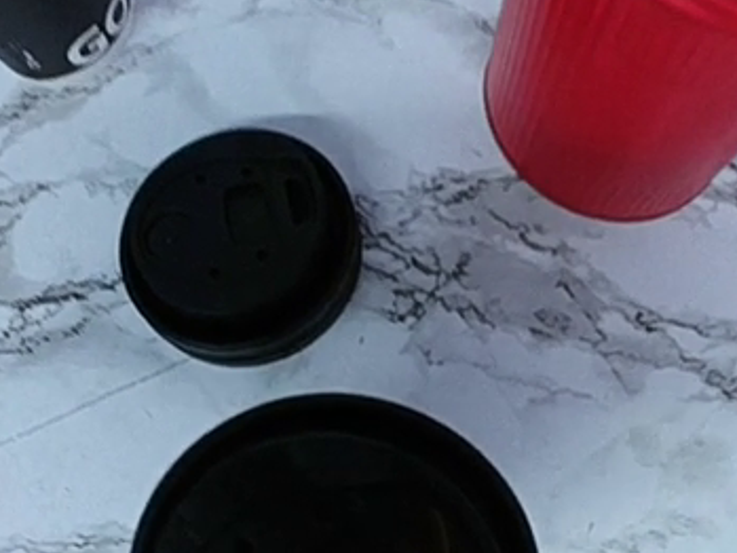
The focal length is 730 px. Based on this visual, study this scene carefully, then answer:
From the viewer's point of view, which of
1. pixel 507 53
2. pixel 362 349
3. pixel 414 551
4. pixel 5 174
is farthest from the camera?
pixel 5 174

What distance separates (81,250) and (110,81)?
0.078m

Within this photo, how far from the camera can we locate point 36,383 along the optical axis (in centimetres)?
26.6

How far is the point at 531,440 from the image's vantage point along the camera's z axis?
0.832 ft

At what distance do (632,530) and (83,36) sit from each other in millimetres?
285

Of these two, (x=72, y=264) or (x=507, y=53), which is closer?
(x=507, y=53)

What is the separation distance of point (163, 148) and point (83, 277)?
0.204 feet

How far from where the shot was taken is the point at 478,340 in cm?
26.4

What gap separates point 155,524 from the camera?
14.1cm

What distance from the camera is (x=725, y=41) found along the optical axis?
0.485ft

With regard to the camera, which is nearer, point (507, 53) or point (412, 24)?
point (507, 53)

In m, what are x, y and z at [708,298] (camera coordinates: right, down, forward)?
(0.133, 0.009, 0.264)

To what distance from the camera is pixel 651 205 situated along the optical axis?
257 mm

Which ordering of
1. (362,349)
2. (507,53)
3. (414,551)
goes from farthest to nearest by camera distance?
(362,349), (507,53), (414,551)

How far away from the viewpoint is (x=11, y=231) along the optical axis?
0.927 feet

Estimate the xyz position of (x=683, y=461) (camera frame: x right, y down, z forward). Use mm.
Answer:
(117, 69, 249)

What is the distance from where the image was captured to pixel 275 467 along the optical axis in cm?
13.8

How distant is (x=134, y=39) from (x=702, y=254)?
0.259 meters

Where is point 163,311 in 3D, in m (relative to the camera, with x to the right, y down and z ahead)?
(-0.071, 0.012, 0.247)

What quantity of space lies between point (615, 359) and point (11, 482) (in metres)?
0.237

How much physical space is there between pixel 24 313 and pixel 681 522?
0.878 feet

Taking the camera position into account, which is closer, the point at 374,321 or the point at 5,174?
the point at 374,321

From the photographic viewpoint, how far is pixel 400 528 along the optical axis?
133 mm
